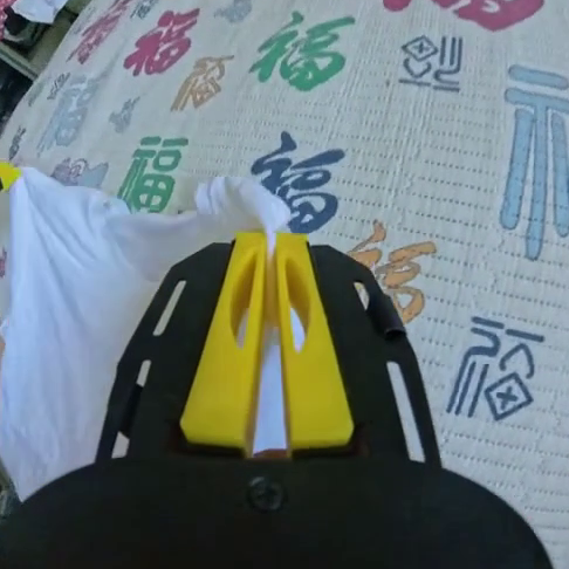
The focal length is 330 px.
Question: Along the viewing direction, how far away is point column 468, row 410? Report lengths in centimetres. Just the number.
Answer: 19.6

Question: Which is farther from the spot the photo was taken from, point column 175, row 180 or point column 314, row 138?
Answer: point column 175, row 180

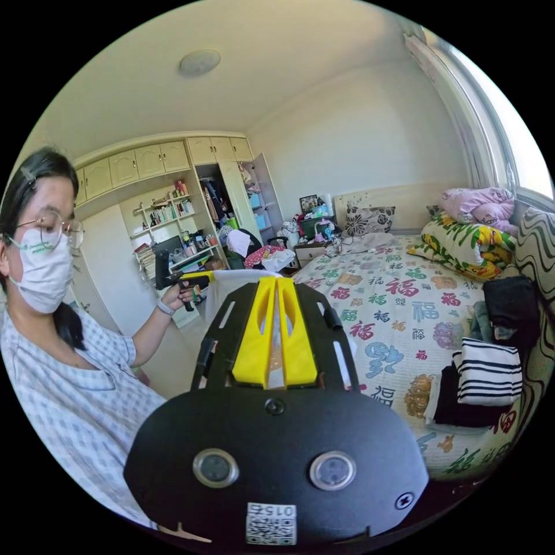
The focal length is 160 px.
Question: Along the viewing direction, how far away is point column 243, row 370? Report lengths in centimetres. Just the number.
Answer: 6.1

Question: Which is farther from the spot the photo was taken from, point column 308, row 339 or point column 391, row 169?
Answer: point column 391, row 169

